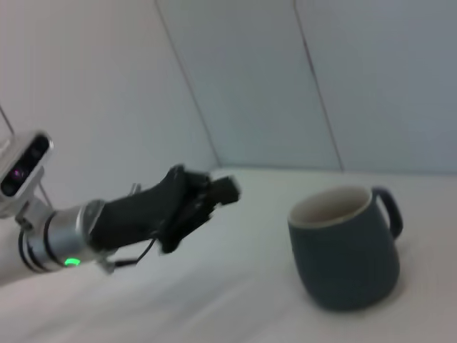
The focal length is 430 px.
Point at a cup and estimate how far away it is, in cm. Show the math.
Position in the image: (341, 236)
Endpoints: (338, 188), (362, 307)
Apparent span = √((362 − 338)² + (307 − 188)²) = 121 px
Actual span ≈ 11.3 cm
Distance = focal length × actual span / apparent span = 430 × 11.3 / 121 = 40.2 cm
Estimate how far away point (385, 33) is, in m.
0.553
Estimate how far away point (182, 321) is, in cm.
47.9
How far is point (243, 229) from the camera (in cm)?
65.1
